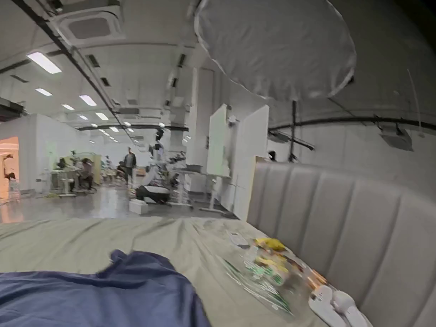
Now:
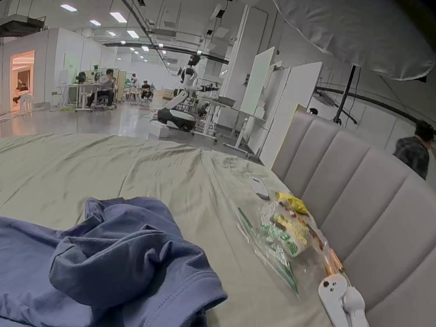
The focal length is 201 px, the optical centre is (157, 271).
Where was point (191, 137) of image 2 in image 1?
[169, 209]
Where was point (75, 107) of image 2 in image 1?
[59, 193]
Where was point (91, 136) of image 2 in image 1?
[84, 220]
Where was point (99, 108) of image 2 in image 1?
[81, 192]
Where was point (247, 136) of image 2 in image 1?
[218, 196]
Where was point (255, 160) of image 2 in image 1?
[230, 217]
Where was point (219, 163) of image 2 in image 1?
[200, 227]
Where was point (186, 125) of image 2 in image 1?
[162, 198]
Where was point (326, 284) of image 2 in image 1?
[314, 297]
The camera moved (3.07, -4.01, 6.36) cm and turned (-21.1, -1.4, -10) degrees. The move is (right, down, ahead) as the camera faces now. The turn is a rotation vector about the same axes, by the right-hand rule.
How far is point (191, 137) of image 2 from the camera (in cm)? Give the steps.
Same point in image 1: (169, 209)
Lens distortion: too large to triangulate
Estimated depth ≈ 287.4 cm
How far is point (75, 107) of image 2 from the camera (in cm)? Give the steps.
Same point in image 1: (59, 193)
Lens distortion: too large to triangulate
Estimated depth ≈ 387.5 cm
